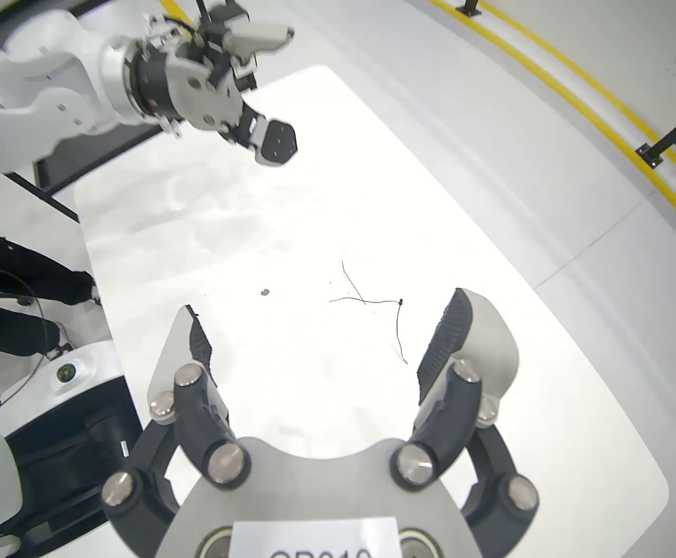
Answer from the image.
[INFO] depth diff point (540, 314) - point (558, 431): 1.9 in.
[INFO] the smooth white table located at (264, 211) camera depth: 17.5 in.
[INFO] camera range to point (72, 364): 23.9 in.
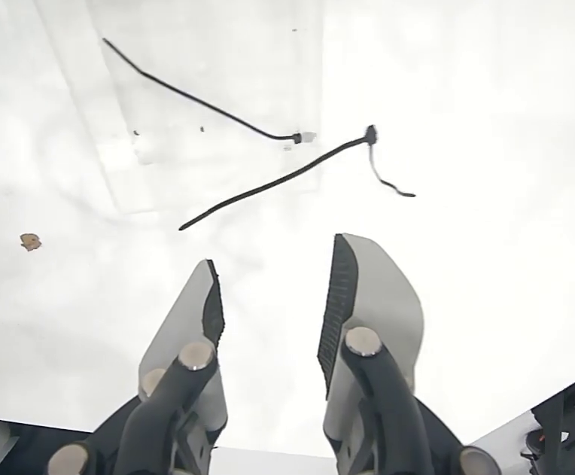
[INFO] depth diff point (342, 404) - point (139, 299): -7.0 in.
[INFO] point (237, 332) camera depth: 11.5 in.
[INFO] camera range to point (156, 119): 7.1 in.
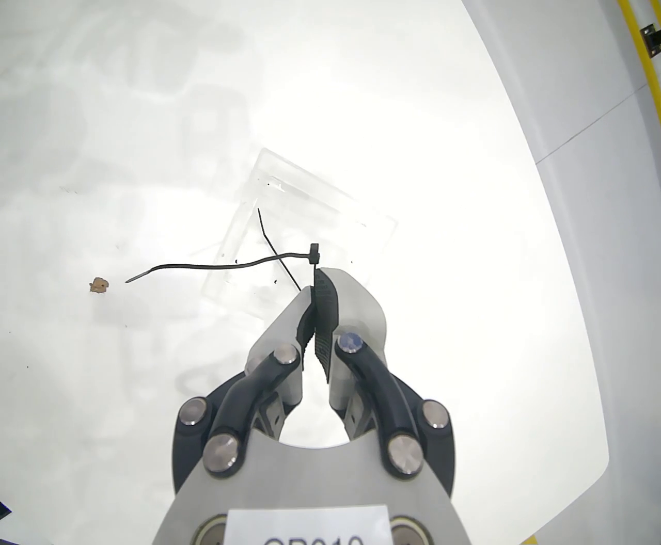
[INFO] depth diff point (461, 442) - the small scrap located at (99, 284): 2.6 in.
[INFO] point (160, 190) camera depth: 6.9 in.
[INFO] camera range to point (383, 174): 7.6 in.
